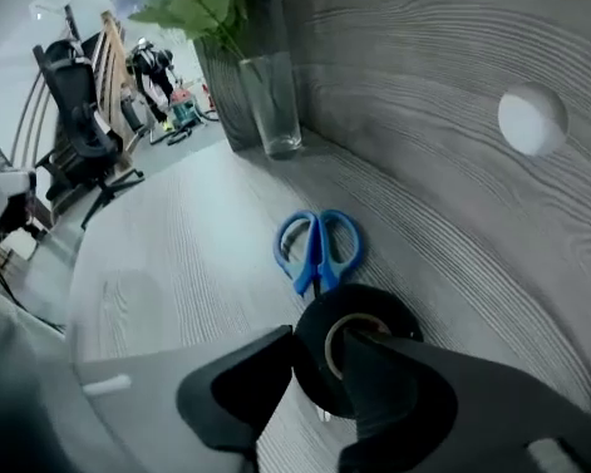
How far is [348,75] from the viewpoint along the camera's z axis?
0.173 metres

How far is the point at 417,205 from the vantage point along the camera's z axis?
0.169 metres

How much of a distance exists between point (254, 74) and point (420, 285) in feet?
0.878

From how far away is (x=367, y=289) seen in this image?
0.109 metres

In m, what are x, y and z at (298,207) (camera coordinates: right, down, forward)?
(0.002, -0.030, 0.194)

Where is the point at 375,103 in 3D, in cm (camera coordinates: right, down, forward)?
(8.2, -14.3, 16.6)

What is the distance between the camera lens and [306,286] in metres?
0.138

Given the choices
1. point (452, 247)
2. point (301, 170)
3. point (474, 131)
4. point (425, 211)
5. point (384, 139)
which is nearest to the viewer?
point (474, 131)

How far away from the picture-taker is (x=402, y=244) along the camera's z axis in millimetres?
147

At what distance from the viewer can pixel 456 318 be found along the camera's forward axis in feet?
0.339

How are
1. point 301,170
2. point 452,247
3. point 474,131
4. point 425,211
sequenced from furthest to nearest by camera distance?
point 301,170
point 425,211
point 452,247
point 474,131

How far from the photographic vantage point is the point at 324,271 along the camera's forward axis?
139 millimetres

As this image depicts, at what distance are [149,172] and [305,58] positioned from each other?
1788 mm

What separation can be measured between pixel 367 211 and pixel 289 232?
0.257ft

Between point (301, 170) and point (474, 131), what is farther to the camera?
point (301, 170)

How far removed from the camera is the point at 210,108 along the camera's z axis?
6.478 feet

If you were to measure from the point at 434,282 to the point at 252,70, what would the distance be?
0.275 metres

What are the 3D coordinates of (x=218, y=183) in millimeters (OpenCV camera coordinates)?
(-105, -71, 248)

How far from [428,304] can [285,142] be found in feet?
0.814

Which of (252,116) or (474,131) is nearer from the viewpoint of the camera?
(474,131)

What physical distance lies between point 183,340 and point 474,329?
0.221 metres

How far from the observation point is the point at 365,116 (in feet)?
0.615
